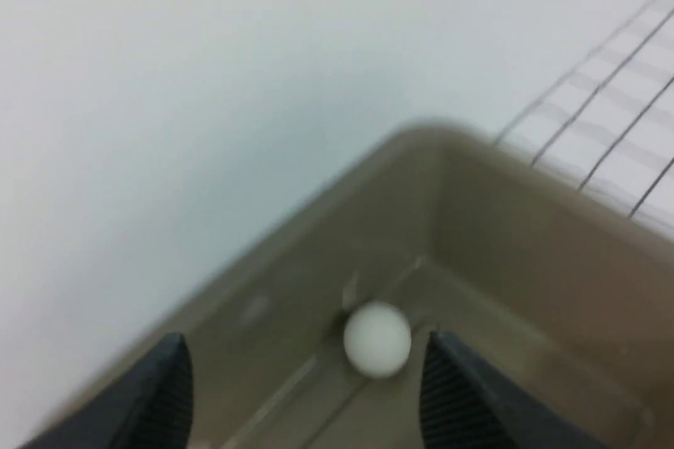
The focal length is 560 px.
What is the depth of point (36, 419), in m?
0.248
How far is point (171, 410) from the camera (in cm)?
10.0
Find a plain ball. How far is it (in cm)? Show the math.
Position in the image: (376, 329)
Opposite edges: (377, 302), (377, 378)
Size in the image = 378 - 302 = 76 px
Actual size ≈ 4.5 cm
Depth = focal length · actual size / size in the image = 560 · 4.5 / 76 = 33.2 cm
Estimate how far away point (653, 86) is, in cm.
51.0
